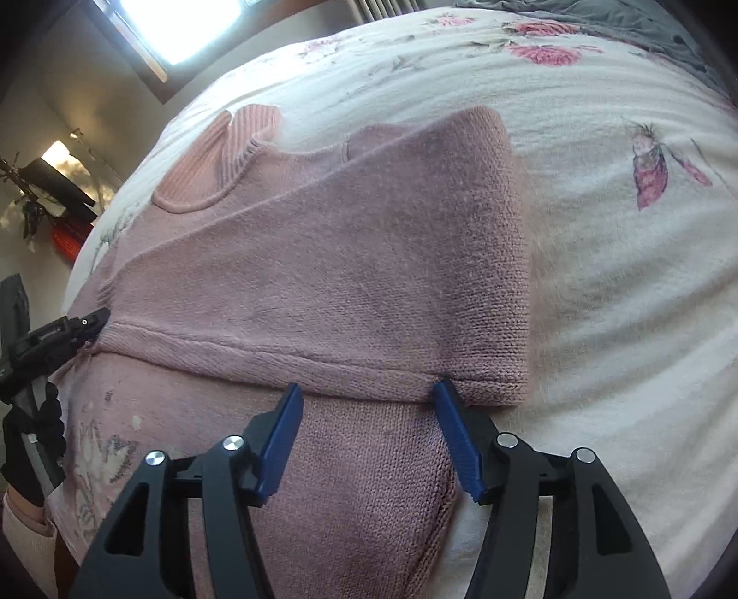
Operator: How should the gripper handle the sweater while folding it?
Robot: Pinch gently and avoid stretching the knit
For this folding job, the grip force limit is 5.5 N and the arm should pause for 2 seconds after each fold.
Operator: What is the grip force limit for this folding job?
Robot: The grip force limit is 5.5 N.
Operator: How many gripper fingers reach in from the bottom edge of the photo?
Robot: Two gripper fingers reach in from the bottom edge.
Operator: What is the true 3D distance from point <398, 185> to the white floral quilt at <599, 286>?
Robot: 10.7 cm
Operator: What's the range from the camera to the white floral quilt at <599, 286>?
Robot: 9.0 cm
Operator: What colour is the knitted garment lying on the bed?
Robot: Dusty pink
